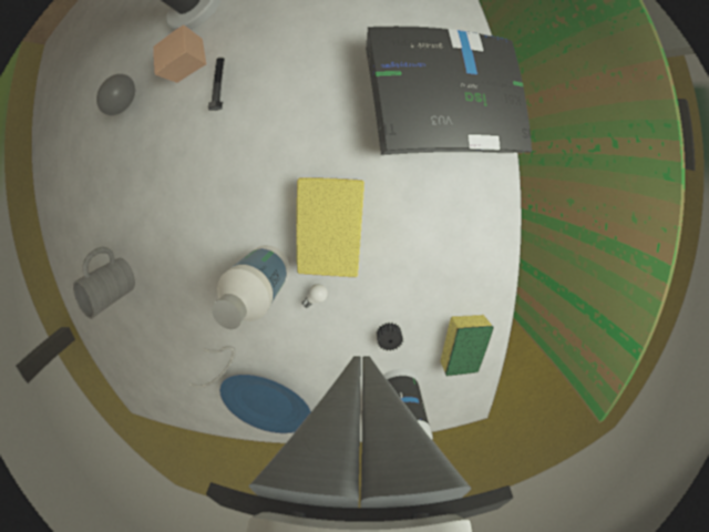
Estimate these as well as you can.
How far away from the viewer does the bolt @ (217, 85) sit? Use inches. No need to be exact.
8 inches

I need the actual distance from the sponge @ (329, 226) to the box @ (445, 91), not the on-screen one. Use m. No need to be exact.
0.18 metres

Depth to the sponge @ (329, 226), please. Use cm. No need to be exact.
25 centimetres

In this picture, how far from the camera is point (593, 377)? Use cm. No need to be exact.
34 centimetres

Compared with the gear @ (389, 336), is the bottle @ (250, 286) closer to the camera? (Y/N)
Y

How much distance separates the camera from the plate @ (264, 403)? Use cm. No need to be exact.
40 centimetres

